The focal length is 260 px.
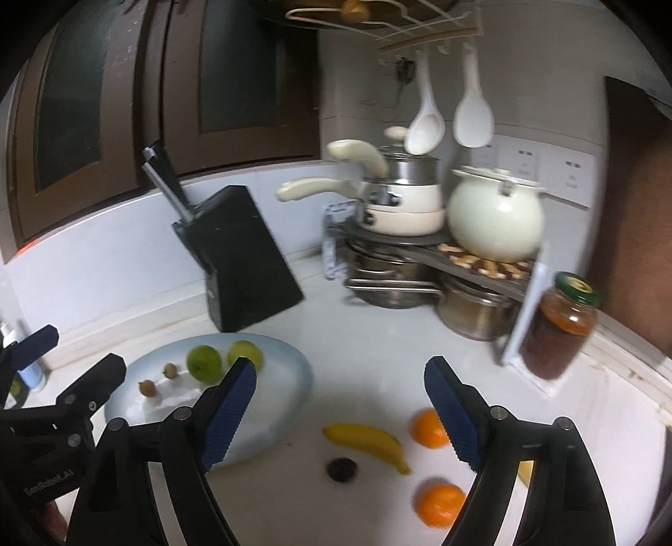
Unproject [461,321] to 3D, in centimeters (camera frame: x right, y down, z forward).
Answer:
(20.3, 7.6, 38.0)

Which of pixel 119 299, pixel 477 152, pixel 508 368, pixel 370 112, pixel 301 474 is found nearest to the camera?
pixel 301 474

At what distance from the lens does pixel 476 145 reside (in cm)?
32.3

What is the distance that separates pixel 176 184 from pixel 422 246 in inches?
14.92

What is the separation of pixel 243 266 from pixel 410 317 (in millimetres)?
297

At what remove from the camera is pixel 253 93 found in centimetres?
44.1

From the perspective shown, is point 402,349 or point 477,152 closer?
point 402,349

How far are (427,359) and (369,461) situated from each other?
0.588 feet

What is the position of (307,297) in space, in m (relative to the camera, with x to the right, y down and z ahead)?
(-0.057, 0.049, 0.515)

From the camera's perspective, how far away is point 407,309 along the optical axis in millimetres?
468

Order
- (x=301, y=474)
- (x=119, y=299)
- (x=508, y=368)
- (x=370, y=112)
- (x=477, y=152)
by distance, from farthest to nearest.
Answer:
1. (x=370, y=112)
2. (x=477, y=152)
3. (x=119, y=299)
4. (x=508, y=368)
5. (x=301, y=474)

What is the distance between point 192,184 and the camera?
39.2 cm

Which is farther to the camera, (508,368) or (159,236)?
(159,236)

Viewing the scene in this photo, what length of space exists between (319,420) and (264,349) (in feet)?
0.455

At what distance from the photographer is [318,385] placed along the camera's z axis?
0.315 metres

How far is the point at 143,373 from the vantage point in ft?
0.976

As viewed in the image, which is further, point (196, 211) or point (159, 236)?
point (159, 236)

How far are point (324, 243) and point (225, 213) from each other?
0.755 feet

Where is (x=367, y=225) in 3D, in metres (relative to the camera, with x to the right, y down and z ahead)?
(0.054, -0.082, 0.441)

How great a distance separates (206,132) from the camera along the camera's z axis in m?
0.418

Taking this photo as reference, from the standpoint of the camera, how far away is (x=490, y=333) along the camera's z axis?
36.0cm

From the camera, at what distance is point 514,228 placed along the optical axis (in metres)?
0.289

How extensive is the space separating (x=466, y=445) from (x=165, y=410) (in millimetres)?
355
